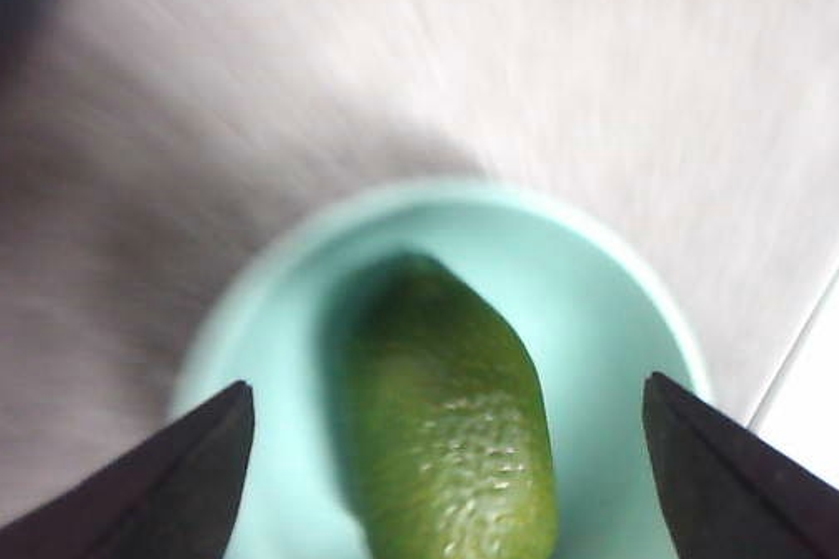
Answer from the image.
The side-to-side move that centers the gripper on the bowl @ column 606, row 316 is four centimetres to the right.
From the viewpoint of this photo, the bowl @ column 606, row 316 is twenty centimetres away.
